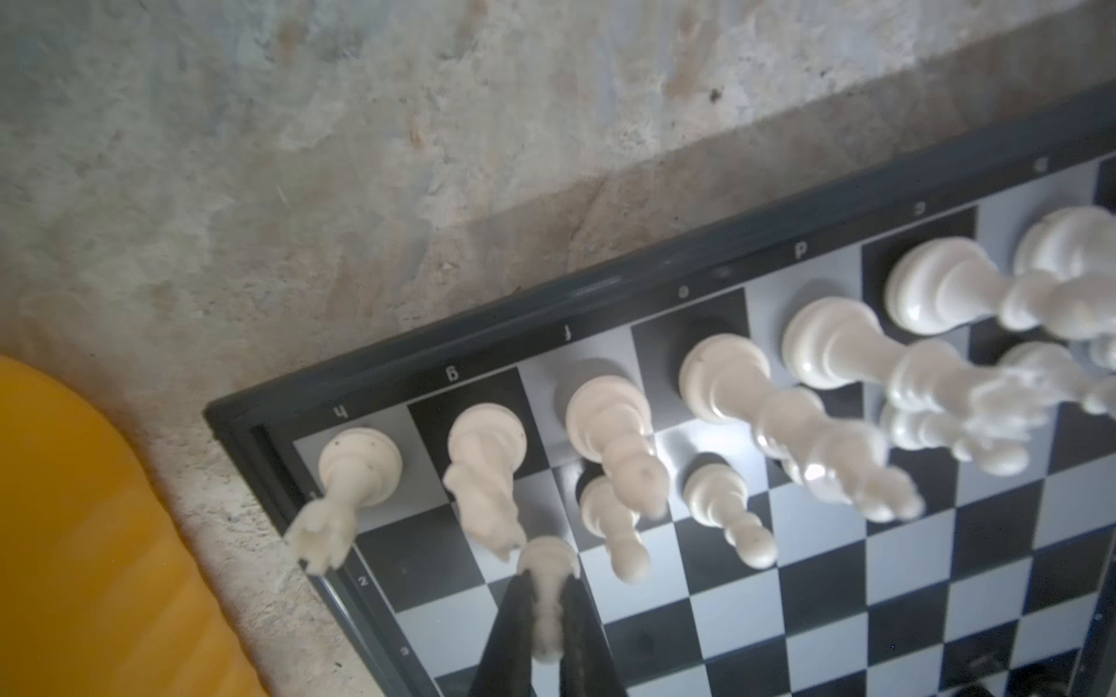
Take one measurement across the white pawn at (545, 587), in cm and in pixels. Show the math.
Real span ~ 2.7 cm
Edge pixels: (533, 655), (555, 536)
Span in pixels = sqrt((555 - 533)**2 + (655 - 536)**2) = 121 px
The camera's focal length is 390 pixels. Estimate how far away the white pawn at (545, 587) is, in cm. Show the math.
Distance from the camera = focal length * real span / span in pixels = 390 * 2.7 / 121 = 8.7 cm
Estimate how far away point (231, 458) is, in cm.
9.0
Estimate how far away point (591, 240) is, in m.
0.10
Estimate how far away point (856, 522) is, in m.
0.11
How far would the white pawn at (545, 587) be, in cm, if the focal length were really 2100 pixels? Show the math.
Distance from the camera = focal length * real span / span in pixels = 2100 * 2.7 / 121 = 46.9 cm
